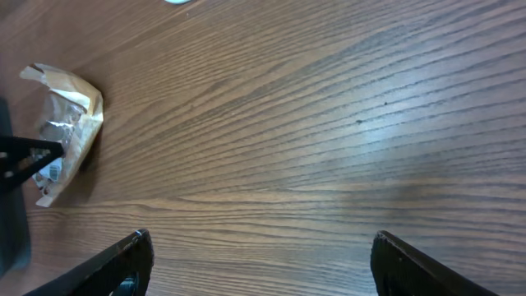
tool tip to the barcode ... 0.374 m
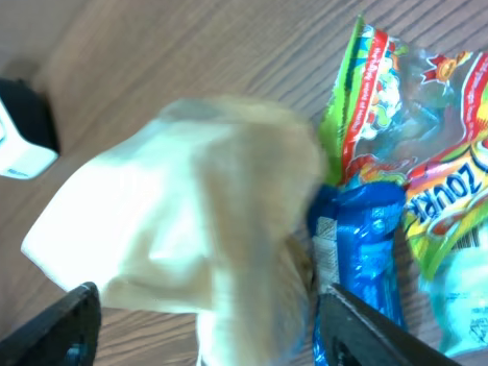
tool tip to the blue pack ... 0.118 m
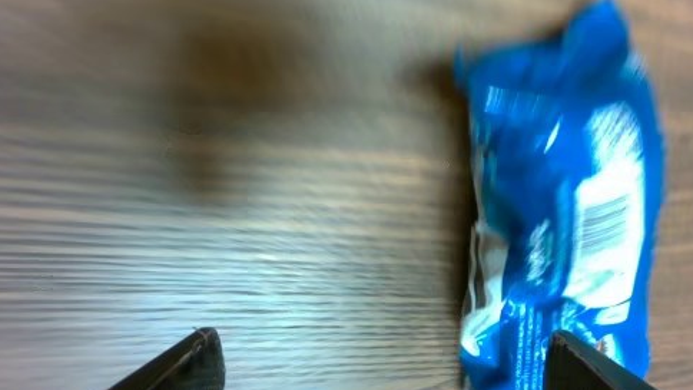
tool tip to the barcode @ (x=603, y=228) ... 0.066 m
